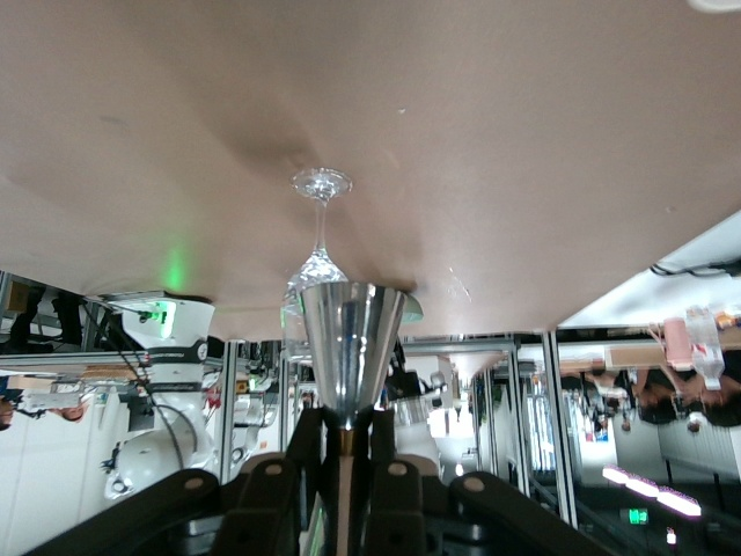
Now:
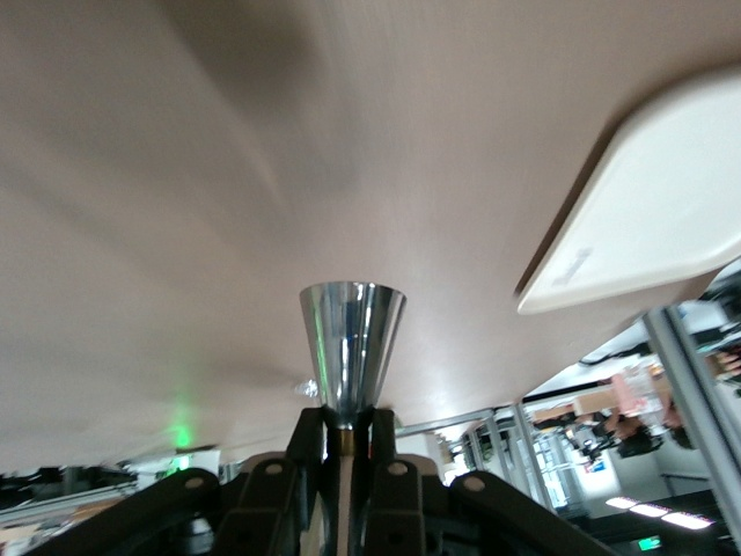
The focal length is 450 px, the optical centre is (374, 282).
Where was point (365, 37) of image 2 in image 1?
out of view
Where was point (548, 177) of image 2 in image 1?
out of view
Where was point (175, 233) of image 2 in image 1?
out of view
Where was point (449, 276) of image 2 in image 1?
out of view
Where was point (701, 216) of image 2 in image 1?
out of view
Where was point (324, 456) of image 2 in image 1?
moved
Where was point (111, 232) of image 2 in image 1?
out of view
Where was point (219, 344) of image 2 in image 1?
out of view
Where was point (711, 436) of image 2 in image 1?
out of view
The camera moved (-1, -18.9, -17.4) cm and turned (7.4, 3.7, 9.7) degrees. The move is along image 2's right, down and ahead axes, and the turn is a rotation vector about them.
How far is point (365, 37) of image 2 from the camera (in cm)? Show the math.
Same point in image 1: out of view, so can't triangulate
Depth: about 15.2 cm
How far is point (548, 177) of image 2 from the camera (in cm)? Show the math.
Same point in image 1: out of view, so can't triangulate
Depth: about 25.9 cm
